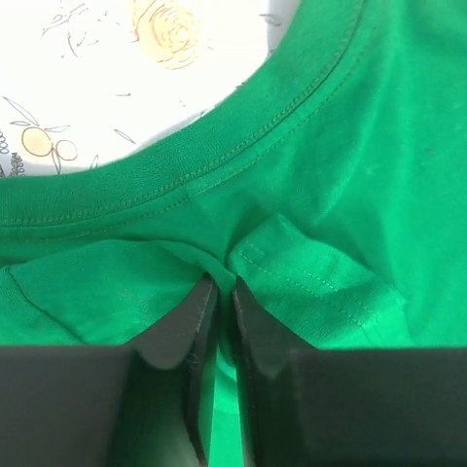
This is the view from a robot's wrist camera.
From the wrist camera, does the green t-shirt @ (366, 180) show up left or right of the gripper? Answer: right
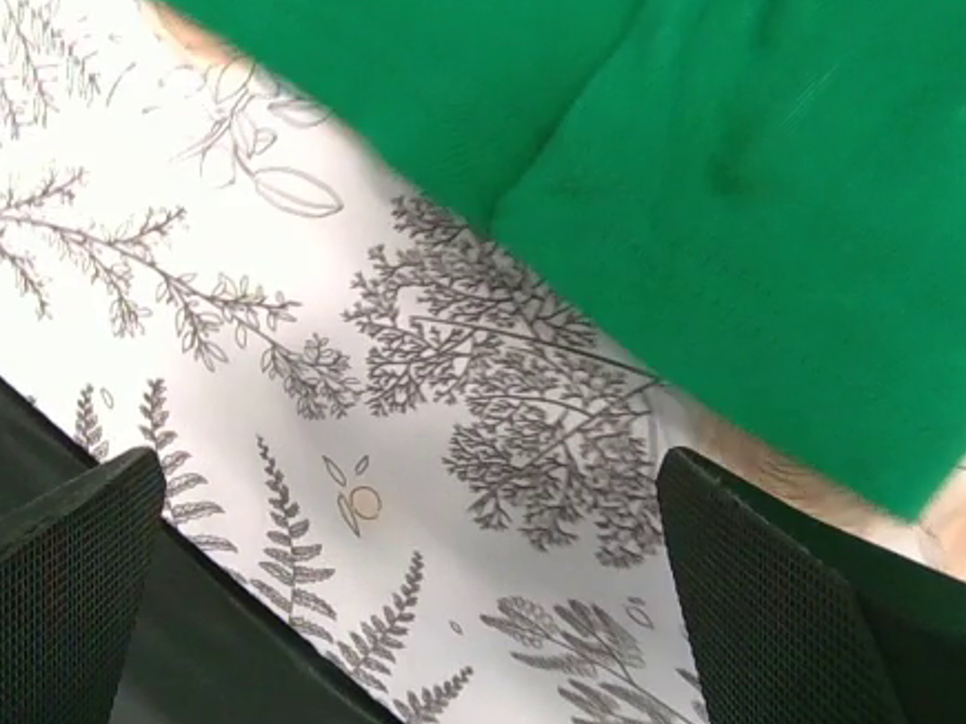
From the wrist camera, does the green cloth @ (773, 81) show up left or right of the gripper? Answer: right
